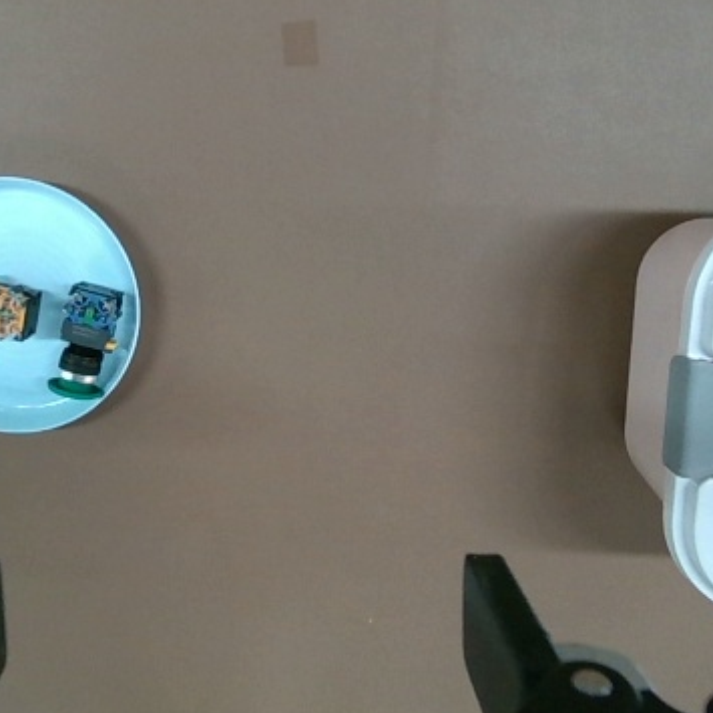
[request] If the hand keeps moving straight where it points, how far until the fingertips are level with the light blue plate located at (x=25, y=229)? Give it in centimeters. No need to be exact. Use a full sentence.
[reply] The fingertips would draw even with the light blue plate located at (x=25, y=229) after a forward move of 40 cm.
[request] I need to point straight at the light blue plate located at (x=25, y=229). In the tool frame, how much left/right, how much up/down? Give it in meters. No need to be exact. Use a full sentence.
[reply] Move the gripper 0.18 m to the left and 0.06 m up.
